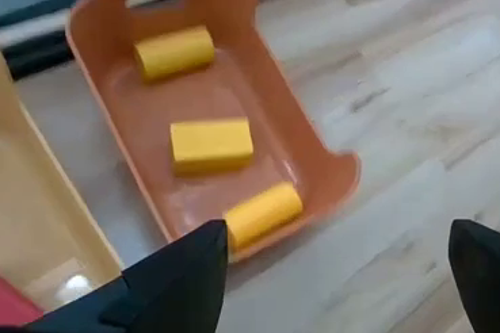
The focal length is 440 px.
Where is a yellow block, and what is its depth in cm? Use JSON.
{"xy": [174, 52], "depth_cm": 35.3}
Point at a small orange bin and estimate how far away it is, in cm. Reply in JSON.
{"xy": [132, 11], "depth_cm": 32.2}
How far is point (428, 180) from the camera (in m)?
0.423
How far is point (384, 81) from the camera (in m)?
0.447
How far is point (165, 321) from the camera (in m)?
0.068
